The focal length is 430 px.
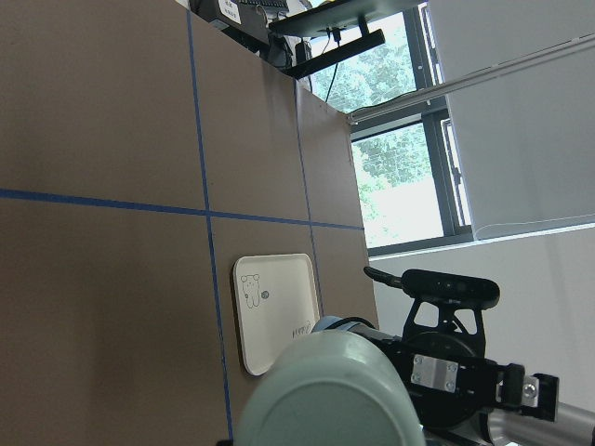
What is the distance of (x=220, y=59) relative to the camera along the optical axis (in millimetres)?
886

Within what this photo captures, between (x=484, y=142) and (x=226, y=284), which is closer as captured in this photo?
(x=226, y=284)

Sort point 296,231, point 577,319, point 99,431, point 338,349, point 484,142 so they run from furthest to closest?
point 484,142
point 577,319
point 296,231
point 99,431
point 338,349

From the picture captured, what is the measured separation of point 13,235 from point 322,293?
0.75 m

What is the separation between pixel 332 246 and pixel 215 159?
0.50m

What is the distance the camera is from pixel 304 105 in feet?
3.95

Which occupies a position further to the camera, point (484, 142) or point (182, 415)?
point (484, 142)

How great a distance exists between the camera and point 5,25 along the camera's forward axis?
0.51 m

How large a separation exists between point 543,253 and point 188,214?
191.0 cm

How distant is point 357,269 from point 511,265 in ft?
3.87

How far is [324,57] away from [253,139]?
45.9cm

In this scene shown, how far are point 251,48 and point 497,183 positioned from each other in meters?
1.59

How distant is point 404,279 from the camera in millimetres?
420

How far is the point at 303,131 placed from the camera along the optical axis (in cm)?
117.0

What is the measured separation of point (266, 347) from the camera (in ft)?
2.80

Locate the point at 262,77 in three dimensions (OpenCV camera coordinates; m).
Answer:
(-0.083, -0.351, 1.028)

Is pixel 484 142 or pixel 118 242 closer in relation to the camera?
pixel 118 242

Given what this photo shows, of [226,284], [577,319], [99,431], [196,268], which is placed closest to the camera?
[99,431]

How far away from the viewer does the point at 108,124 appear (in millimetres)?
617

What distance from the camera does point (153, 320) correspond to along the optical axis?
2.063ft

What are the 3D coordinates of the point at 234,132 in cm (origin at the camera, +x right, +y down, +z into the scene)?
(-12.9, -19.1, 88.8)

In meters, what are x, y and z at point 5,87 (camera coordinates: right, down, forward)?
(-0.339, -0.159, 0.497)

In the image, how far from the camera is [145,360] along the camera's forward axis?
60.4 centimetres
